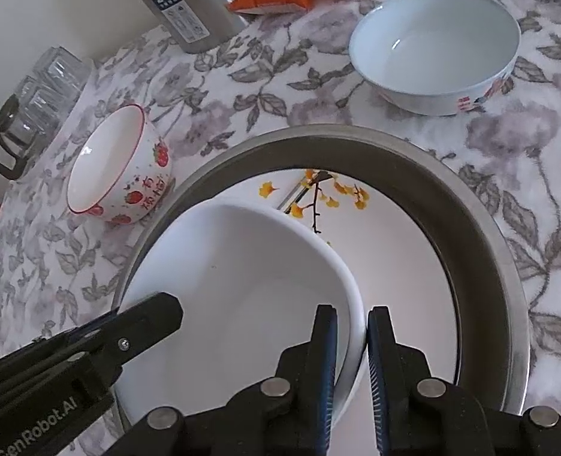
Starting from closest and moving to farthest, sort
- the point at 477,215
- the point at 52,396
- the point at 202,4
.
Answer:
1. the point at 52,396
2. the point at 477,215
3. the point at 202,4

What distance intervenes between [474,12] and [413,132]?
10.3 centimetres

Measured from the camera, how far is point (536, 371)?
14.7 centimetres

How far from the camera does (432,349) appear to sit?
133mm

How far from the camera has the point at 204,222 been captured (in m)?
0.159

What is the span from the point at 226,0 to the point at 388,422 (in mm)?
430

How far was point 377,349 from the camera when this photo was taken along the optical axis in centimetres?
9.4

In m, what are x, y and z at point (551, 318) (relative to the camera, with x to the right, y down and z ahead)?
(0.142, 0.051, 0.153)

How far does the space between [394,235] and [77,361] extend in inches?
5.42

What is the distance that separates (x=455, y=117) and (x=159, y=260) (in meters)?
0.207

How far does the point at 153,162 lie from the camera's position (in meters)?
0.308

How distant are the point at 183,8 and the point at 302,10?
0.447 feet

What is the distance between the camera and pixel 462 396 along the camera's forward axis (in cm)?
6.9

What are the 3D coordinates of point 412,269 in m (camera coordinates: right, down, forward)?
(0.056, 0.018, 0.150)

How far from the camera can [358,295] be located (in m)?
0.111

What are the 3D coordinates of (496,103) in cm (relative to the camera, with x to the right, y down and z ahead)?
(14.7, -8.7, 21.3)

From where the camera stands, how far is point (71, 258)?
15.03 inches

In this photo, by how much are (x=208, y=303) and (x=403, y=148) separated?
119mm

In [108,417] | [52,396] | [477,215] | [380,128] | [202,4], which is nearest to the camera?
[52,396]

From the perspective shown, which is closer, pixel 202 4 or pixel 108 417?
pixel 108 417

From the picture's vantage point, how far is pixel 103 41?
0.588 metres

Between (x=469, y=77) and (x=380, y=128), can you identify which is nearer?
(x=469, y=77)

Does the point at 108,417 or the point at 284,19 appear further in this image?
the point at 284,19
